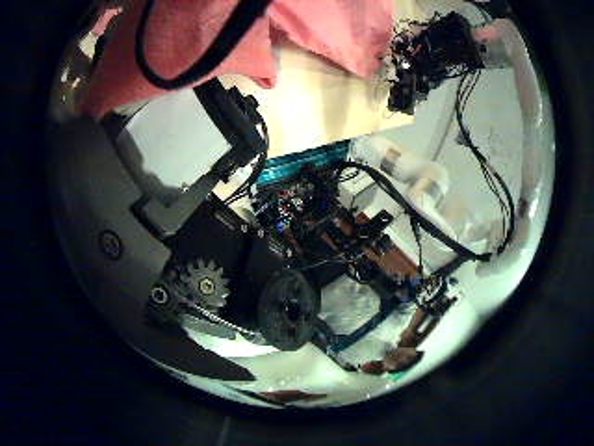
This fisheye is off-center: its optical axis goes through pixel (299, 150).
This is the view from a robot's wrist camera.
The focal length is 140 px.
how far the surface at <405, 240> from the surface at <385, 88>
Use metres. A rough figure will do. about 1.64 metres
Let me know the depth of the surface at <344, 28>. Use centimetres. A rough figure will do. about 21 centimetres
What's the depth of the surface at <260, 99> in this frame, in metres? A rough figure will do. about 0.22 metres
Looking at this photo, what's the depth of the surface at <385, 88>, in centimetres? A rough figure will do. about 36 centimetres
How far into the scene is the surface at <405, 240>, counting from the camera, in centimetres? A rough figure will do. about 110 centimetres
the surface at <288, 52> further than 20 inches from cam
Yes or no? no
